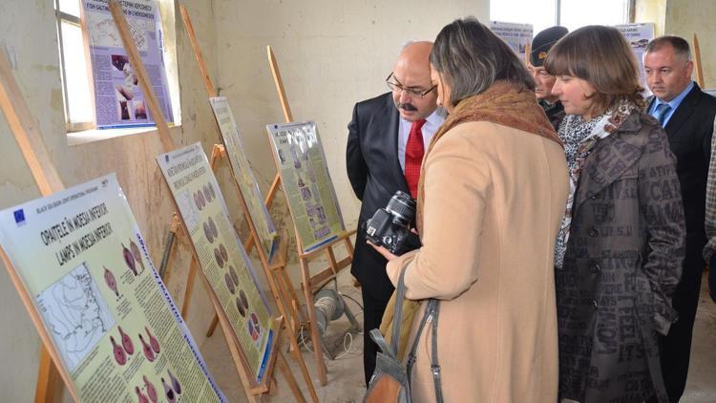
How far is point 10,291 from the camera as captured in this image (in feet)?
4.78

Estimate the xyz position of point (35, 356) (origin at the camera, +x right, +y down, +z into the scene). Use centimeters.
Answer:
(-87, 42, 158)

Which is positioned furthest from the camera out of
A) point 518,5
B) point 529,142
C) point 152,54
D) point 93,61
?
point 518,5

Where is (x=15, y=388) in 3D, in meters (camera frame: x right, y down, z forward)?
(-0.86, 0.47, 1.47)

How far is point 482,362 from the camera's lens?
1.34 meters

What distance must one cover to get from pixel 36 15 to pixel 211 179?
657mm

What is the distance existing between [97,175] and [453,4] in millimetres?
3102

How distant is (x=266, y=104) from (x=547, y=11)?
279cm

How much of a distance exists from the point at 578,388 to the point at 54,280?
5.22ft

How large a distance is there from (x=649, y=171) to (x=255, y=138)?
2993 mm

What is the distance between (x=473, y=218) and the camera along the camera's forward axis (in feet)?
3.79

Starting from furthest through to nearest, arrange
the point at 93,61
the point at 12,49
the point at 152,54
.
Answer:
the point at 152,54 → the point at 93,61 → the point at 12,49

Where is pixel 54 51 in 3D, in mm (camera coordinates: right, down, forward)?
(-887, -440, 1707)

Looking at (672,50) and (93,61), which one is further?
(672,50)

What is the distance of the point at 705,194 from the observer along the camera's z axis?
90.3 inches

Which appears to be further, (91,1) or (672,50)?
(672,50)

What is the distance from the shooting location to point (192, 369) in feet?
4.27

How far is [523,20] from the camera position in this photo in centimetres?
518

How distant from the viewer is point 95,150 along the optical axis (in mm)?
2035

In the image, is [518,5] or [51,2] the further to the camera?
[518,5]

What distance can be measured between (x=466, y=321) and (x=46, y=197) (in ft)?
2.89

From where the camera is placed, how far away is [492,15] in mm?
5004

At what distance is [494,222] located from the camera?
122 cm
